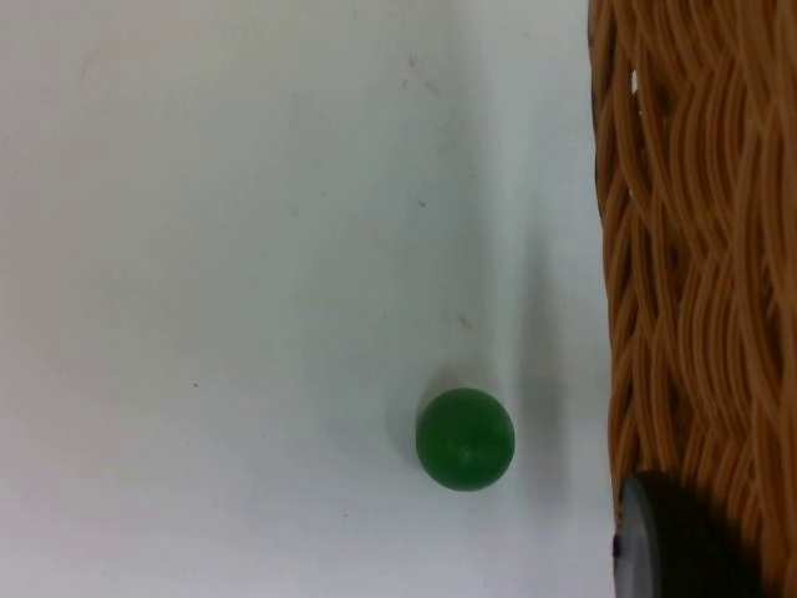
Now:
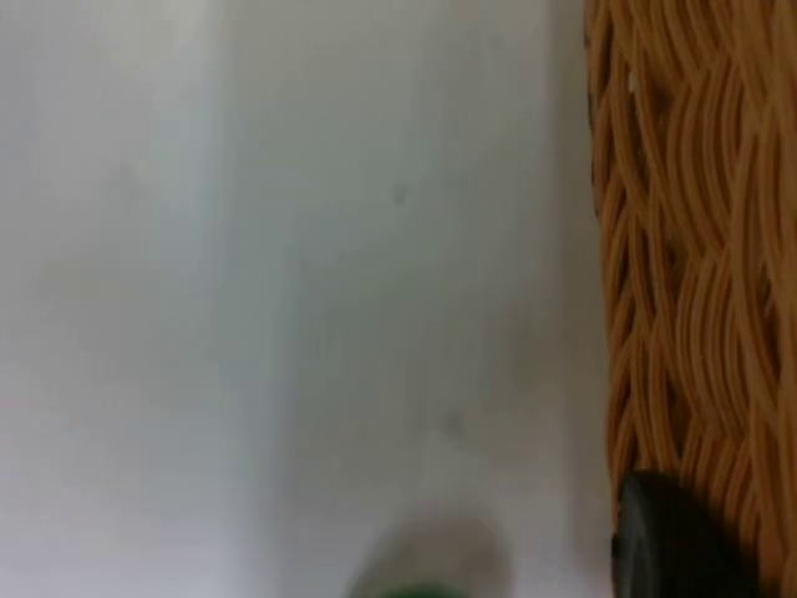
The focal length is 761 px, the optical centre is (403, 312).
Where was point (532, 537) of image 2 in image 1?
[509, 380]
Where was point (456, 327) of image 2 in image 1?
[458, 271]
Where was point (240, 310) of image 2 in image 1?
[353, 267]
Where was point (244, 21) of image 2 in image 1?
[340, 125]
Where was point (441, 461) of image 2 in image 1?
[457, 341]
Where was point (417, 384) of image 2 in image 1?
[441, 301]
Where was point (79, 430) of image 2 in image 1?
[287, 327]
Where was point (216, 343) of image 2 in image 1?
[343, 284]
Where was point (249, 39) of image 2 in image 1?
[343, 134]
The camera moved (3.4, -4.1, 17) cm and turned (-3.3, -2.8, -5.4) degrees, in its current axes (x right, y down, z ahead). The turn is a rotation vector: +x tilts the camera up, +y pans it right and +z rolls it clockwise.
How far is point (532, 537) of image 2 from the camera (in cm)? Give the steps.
In image 1: (509, 380)
Lens distortion: small
Corrected for the turn = (509, 380) rotated by (3.3, 2.8, 5.4) degrees = (542, 348)
Shift in y = 348 - 537 = -189 px
Pixels from centre = 348 - 312 = 36 px
Depth = (focal length · move down - pixels from centre · move ahead) / shift = (761 · (-4.1) - 36 · 17) / (-189) = (-3120.1 - 612) / (-189) = -3732.1 / (-189) = 19.7 cm
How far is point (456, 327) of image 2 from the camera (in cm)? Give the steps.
In image 1: (458, 271)
Lens distortion: small
Corrected for the turn = (458, 271) rotated by (3.3, 2.8, 5.4) degrees = (502, 234)
Shift in y = 234 - 327 = -93 px
Pixels from centre = 234 - 312 = -78 px
Depth = (focal length · move down - pixels from centre · move ahead) / shift = (761 · (-4.1) - (-78) · 17) / (-93) = (-3120.1 - (-1326)) / (-93) = -1794.1 / (-93) = 19.3 cm
